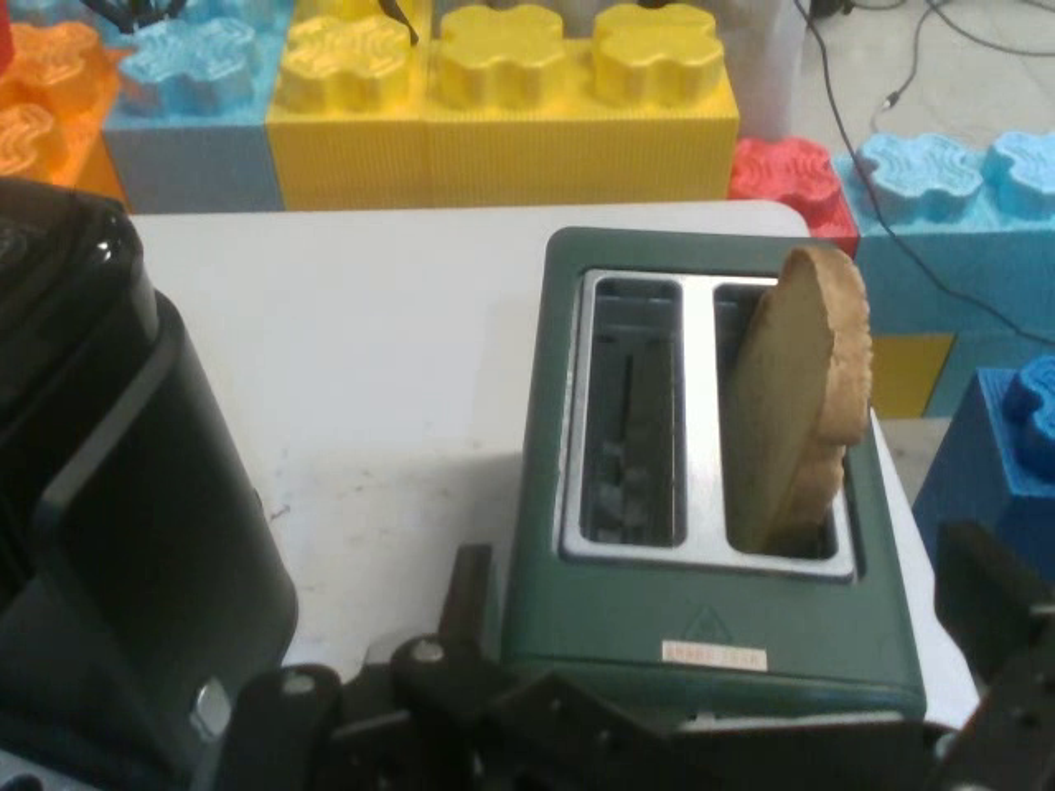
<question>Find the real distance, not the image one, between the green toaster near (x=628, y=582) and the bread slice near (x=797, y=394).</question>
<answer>8.7 cm.</answer>
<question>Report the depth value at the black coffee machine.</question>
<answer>34.3 cm.</answer>
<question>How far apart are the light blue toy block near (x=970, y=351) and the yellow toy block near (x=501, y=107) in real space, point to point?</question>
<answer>65.7 cm.</answer>
